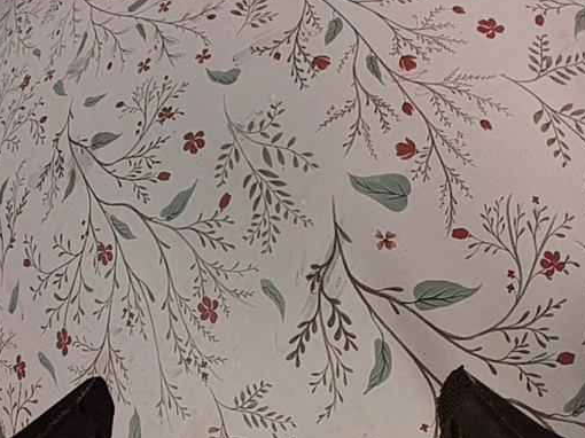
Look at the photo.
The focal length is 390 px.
### does the gripper's pointing line pass within 30 millimeters of the floral cloth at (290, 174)
yes

### How far ahead of the fingertips is the floral cloth, measured along the gripper's pointing direction? Tell me briefly.
About 139 millimeters.

